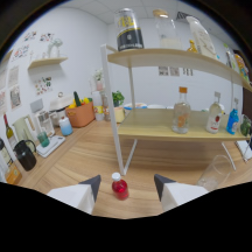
**Question:** Quick check: how far is the small red bottle @ (x=119, y=188) from the spot at (x=204, y=78)?
[1] 156 inches [2] 89 inches [3] 273 inches [4] 51 inches
**Answer:** [2] 89 inches

**Question:** Camera distance of the orange basket @ (x=81, y=113)?
[1] 25 inches [2] 16 inches [3] 11 inches
**Answer:** [1] 25 inches

**Question:** What's the depth of the white shelf post @ (x=114, y=132) in this frame?
[1] 9 inches [2] 4 inches
**Answer:** [1] 9 inches

**Question:** I'd like the distance from the camera to the spot at (x=180, y=70).
[1] 27 inches [2] 59 inches
**Answer:** [2] 59 inches

**Question:** Estimate the distance from the camera to the small red bottle @ (x=119, y=188).
[1] 33 inches [2] 8 inches [3] 16 inches
**Answer:** [2] 8 inches

**Question:** What is the depth value of the spot at (x=160, y=133)?
[1] 5 inches [2] 8 inches
**Answer:** [2] 8 inches

